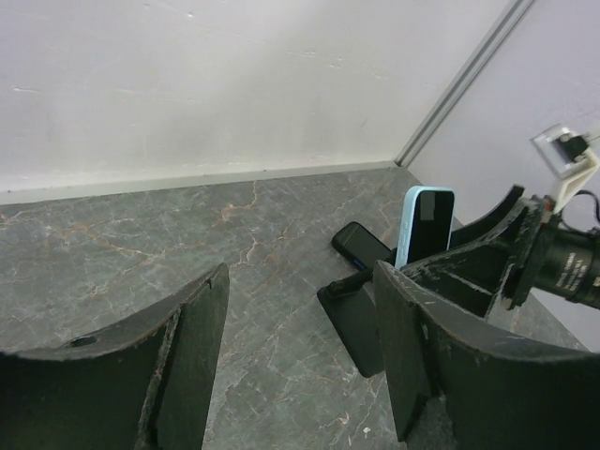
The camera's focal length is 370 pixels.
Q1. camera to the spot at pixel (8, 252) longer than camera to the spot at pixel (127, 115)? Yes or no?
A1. no

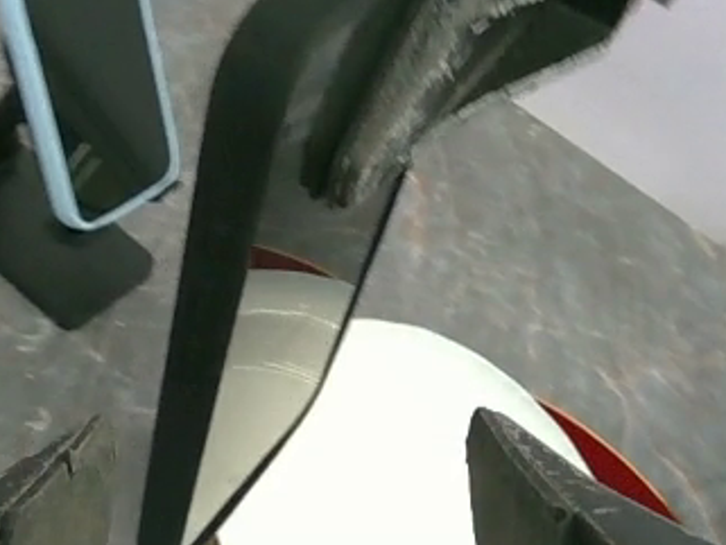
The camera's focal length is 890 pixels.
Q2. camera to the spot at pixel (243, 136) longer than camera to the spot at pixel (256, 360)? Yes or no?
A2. no

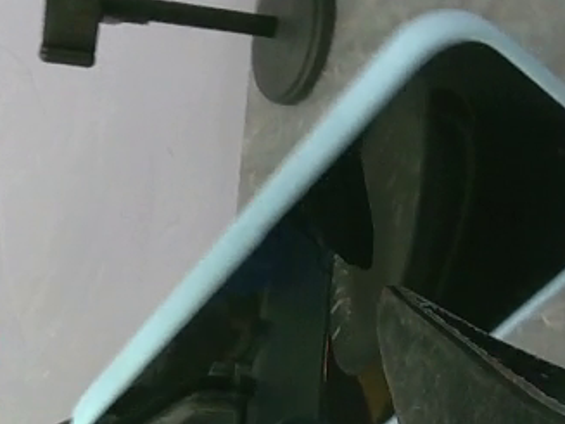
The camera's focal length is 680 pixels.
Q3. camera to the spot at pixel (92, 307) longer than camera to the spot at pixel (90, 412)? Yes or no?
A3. yes

